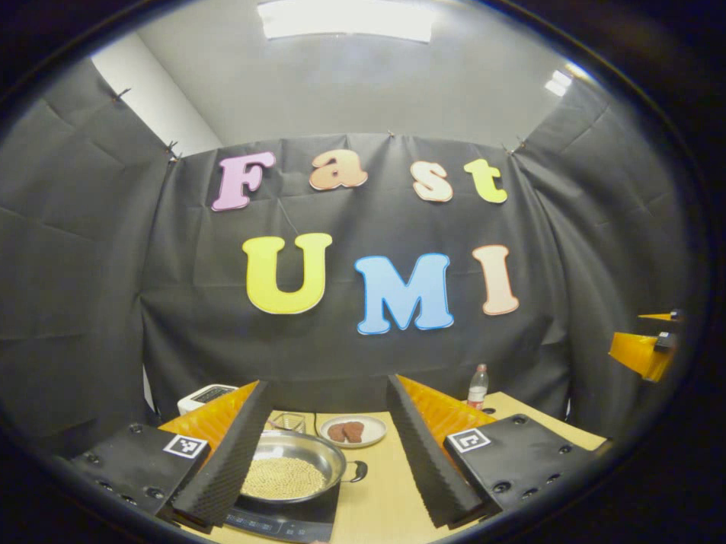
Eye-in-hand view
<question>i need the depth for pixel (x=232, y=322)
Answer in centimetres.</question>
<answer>80.8</answer>
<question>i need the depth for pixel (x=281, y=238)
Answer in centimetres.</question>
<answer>91.2</answer>
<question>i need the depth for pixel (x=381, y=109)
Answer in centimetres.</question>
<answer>182.9</answer>
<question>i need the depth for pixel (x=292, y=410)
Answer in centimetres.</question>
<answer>76.2</answer>
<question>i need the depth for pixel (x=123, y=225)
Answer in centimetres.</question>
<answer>61.6</answer>
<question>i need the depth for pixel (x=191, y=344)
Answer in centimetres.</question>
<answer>76.0</answer>
